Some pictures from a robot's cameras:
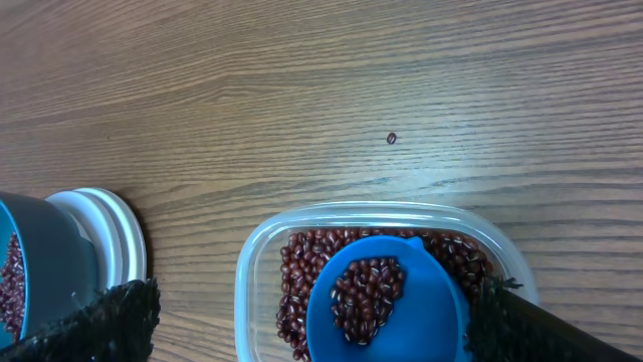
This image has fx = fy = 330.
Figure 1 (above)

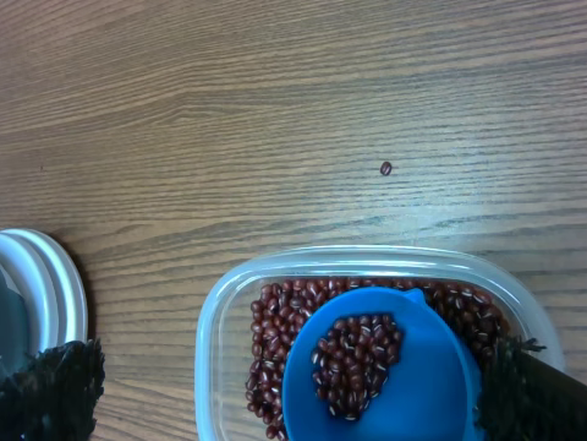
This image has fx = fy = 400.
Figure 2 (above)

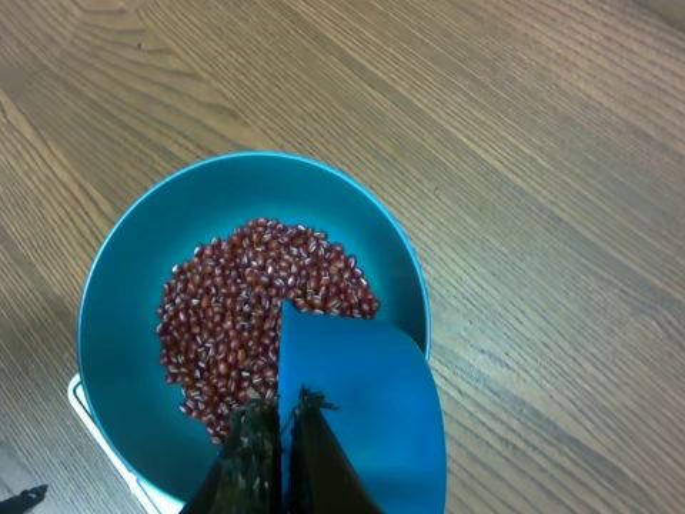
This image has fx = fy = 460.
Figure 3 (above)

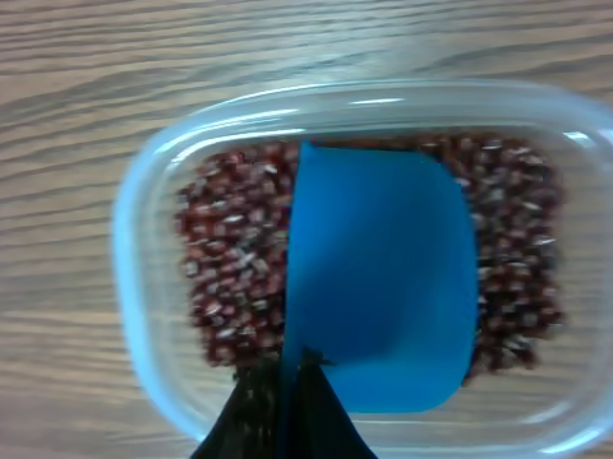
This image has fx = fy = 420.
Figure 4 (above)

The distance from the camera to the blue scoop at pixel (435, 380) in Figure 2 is 19.3 centimetres.
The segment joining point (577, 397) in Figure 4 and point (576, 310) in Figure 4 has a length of 4.5 centimetres.
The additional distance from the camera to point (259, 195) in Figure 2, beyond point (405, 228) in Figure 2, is 3.7 centimetres.
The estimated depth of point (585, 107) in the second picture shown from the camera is 21.0 centimetres.
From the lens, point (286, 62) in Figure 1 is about 28.5 centimetres away.
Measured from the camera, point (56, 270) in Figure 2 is 30.7 centimetres away.
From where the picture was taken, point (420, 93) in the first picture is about 24.2 centimetres away.
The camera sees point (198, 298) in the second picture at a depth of 28.6 centimetres.
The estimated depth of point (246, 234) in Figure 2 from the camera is 27.6 centimetres.
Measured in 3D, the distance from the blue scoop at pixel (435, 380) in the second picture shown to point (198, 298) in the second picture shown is 16.8 centimetres.
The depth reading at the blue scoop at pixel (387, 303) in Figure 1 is 20.3 centimetres.
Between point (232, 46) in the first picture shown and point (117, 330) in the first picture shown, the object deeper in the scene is point (232, 46) in the first picture shown.
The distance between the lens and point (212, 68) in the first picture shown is 31.3 centimetres.
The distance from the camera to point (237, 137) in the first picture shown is 29.5 centimetres.
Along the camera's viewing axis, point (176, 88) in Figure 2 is 31.0 centimetres out.
